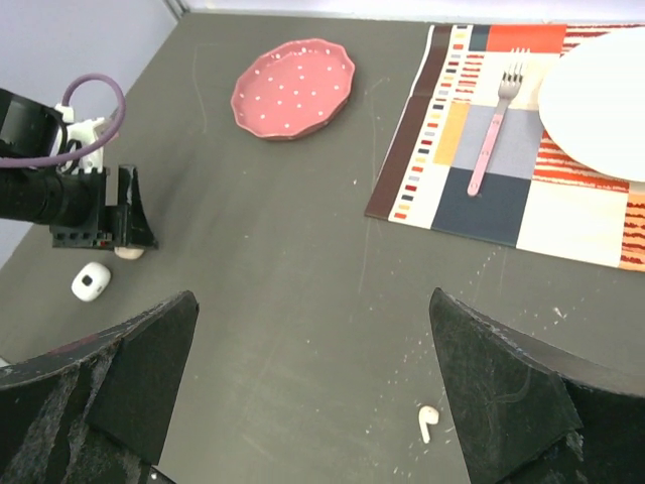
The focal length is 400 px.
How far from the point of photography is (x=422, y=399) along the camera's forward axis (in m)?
0.384

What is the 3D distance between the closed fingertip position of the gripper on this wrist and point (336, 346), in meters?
0.297

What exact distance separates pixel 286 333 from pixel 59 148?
33.6 cm

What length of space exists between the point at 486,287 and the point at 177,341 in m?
0.358

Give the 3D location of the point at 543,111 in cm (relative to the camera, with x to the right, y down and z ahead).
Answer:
(24.7, -14.9, 43.6)

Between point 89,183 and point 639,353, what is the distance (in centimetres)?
58.8

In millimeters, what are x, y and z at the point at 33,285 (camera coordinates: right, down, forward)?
(-445, 63, 602)

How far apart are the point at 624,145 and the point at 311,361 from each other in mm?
407

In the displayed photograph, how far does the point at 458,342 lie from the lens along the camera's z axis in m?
0.120

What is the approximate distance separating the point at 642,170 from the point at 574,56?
0.164 m

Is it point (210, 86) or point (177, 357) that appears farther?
point (210, 86)

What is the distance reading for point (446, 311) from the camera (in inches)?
5.11

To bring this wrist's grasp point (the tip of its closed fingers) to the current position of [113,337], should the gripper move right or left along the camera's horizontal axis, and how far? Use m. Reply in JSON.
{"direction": "left", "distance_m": 0.047}

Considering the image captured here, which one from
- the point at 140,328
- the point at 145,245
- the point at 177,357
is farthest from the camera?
the point at 145,245

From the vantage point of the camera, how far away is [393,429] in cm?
38.1

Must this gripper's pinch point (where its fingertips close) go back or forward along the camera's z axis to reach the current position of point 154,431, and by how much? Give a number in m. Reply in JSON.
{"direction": "back", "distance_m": 0.038}

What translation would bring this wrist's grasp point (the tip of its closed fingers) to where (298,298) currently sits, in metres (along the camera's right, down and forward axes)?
(-0.024, 0.043, 0.319)

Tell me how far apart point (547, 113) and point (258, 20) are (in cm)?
54.6

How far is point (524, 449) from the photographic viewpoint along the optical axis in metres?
0.081

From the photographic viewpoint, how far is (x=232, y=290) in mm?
498

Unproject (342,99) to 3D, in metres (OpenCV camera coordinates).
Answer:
(0.028, -0.204, 0.552)

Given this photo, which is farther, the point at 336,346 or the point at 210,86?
the point at 210,86

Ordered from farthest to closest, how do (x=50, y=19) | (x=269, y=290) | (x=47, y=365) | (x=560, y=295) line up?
(x=50, y=19) → (x=269, y=290) → (x=560, y=295) → (x=47, y=365)

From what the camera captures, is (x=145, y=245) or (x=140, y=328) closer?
(x=140, y=328)

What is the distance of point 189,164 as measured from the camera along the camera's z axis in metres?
0.617

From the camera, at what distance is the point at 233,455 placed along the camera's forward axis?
41.3 centimetres

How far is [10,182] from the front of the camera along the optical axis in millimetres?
366
